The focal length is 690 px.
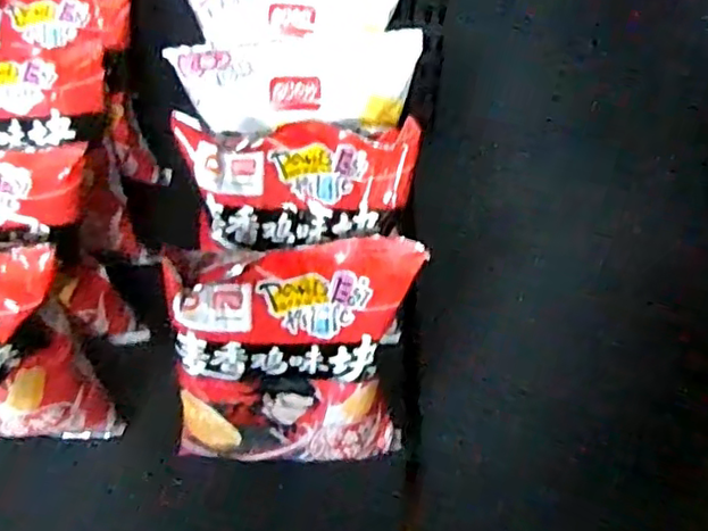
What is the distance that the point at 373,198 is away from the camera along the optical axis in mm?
380

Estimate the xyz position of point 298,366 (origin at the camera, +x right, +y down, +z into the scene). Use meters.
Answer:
(-0.027, 0.050, 0.340)

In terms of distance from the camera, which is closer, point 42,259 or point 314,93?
point 42,259

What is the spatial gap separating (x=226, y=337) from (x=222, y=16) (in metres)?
0.23

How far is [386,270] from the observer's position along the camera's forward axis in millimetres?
336

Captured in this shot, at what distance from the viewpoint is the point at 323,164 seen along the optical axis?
1.222 ft

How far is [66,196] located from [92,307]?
3.21 inches

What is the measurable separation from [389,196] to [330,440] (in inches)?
5.45

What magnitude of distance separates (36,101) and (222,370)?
0.21 metres

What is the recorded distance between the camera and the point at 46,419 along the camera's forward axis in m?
0.40

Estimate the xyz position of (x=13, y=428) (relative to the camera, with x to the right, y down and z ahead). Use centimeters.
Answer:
(-19.5, 9.3, 39.5)

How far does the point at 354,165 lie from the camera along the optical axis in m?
0.38

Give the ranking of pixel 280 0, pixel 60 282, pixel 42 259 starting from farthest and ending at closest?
pixel 280 0, pixel 60 282, pixel 42 259

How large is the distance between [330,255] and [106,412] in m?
0.20

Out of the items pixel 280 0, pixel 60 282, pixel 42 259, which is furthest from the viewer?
pixel 280 0

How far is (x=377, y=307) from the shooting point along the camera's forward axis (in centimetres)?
33.4

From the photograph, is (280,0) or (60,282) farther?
(280,0)

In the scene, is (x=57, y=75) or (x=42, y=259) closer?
(x=42, y=259)

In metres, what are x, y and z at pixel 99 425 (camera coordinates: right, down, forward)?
(-0.158, 0.099, 0.428)

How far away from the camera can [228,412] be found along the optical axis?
1.201 feet

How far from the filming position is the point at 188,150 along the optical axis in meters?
0.36

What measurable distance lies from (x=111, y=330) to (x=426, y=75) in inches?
10.97

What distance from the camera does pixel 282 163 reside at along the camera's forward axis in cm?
36.9
